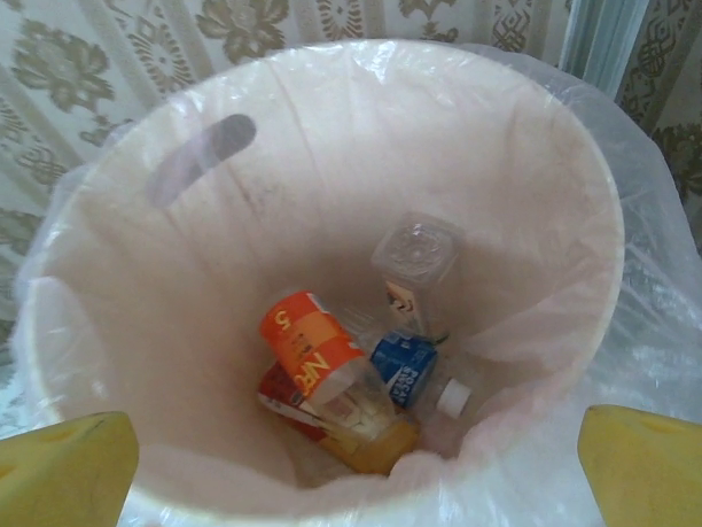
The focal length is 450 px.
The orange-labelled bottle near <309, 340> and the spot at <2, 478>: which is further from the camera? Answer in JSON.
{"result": "orange-labelled bottle near <309, 340>"}
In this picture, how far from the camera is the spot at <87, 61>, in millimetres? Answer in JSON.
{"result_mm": 329}
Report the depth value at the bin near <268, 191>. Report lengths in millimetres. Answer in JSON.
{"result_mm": 346}
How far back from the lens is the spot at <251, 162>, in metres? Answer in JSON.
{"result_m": 0.323}
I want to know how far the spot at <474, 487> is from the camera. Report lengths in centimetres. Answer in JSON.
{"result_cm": 12.6}
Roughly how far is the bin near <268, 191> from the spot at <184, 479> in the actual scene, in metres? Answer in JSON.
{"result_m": 0.231}
